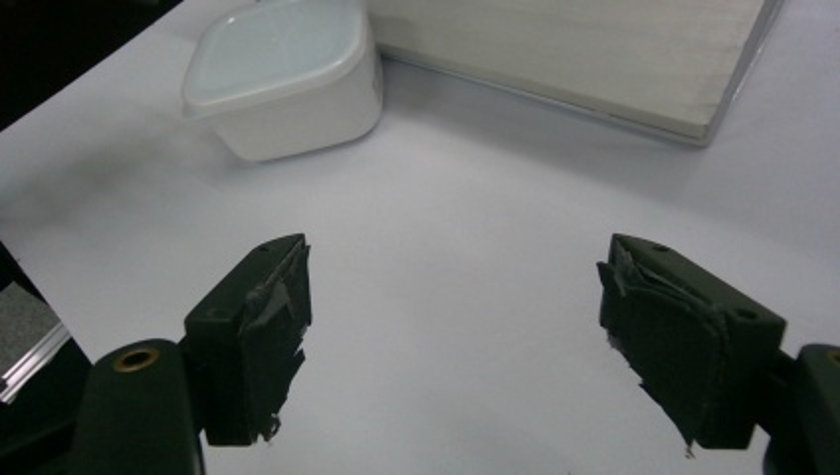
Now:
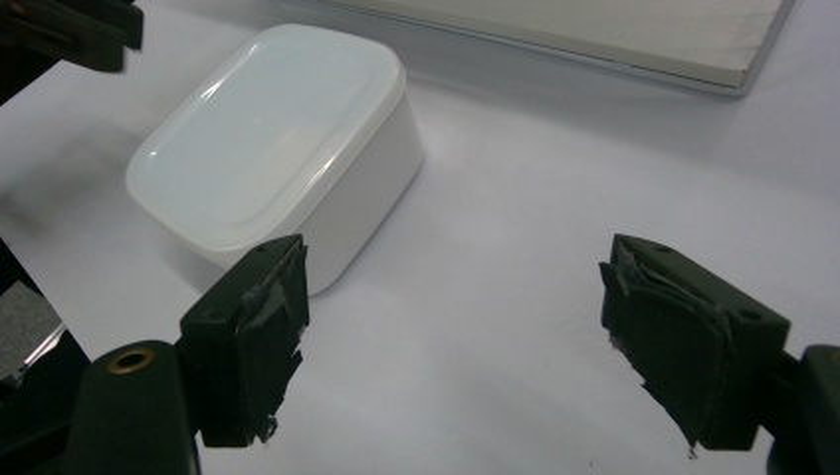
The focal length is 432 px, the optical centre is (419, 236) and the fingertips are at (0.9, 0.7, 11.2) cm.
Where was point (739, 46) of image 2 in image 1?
[702, 103]
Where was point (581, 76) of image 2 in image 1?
[565, 122]
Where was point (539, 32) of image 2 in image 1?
[529, 81]
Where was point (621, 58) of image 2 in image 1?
[601, 108]
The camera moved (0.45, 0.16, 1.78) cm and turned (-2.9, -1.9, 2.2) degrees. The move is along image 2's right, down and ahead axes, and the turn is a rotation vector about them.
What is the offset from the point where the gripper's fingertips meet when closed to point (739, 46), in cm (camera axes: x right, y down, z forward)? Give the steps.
Match in image 1: (702, 103)
Lens distortion: small
Without the rotation = (702, 103) rotated by (2.9, 1.9, -2.2) degrees = (722, 64)
Parallax in y = 64 - 46 = 18 px
Pixels from centre = 64 - 236 = -172 px
Depth = (focal length * move down - pixels from centre * move ahead) / parallax = (432 * 0.16 - (-172) * 1.78) / 18 = (69.12 - (-306.16)) / 18 = 375.28 / 18 = 20.8 cm
Right of the camera ~ 15.6 cm
Down from the camera ~ -9.3 cm
From the fingertips = (right, down, depth) - fingertips = (15.6, -9.3, 20.8) - (0.9, 0.7, 11.2) = (14.7, -10.0, 9.6) cm
Would the fingertips close on that exact spot? no
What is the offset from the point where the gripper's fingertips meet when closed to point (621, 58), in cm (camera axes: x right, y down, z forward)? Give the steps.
Match in image 1: (601, 108)
Lens distortion: small
Without the rotation = (601, 108) rotated by (2.9, 1.9, -2.2) degrees = (616, 74)
Parallax in y = 74 - 58 = 16 px
Pixels from centre = 74 - 236 = -162 px
Depth = (focal length * move down - pixels from centre * move ahead) / parallax = (432 * 0.16 - (-162) * 1.78) / 16 = (69.12 - (-288.36)) / 16 = 357.48 / 16 = 22.3 cm
Right of the camera = (x - centre x) * depth / focal length = (621 - 419) * 22.3 / 432 = 10.4 cm
Down from the camera = (y - centre y) * depth / focal length = (58 - 236) * 22.3 / 432 = -9.2 cm
From the fingertips = (right, down, depth) - fingertips = (10.4, -9.2, 22.3) - (0.9, 0.7, 11.2) = (9.5, -9.9, 11.1) cm
Would the fingertips close on that exact spot? no
